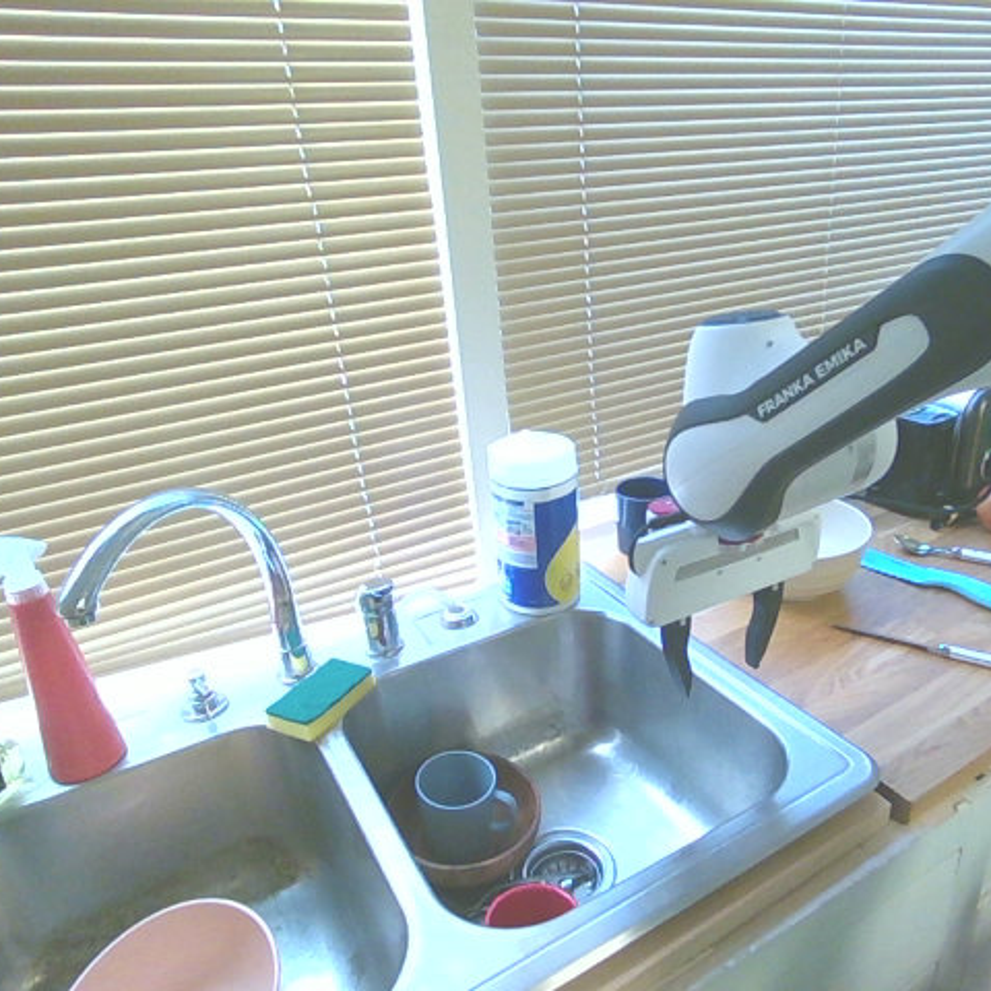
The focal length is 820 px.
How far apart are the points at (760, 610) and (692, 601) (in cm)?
10.1
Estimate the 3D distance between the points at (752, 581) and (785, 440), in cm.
27.3
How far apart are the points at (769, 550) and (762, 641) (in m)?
0.105
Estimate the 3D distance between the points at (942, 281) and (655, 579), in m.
0.343
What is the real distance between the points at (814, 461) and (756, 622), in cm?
33.2
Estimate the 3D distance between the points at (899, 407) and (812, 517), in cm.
30.7
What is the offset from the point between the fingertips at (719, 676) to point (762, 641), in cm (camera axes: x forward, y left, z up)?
-0.4, -4.1, 3.5
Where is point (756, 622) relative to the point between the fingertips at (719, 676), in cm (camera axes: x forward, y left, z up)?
-0.5, -3.5, 5.3
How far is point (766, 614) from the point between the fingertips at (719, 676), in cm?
7.7
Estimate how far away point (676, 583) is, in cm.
69.5
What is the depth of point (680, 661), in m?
0.745
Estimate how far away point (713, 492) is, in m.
0.537
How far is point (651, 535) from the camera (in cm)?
68.2
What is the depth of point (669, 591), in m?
0.695
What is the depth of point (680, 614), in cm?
71.2
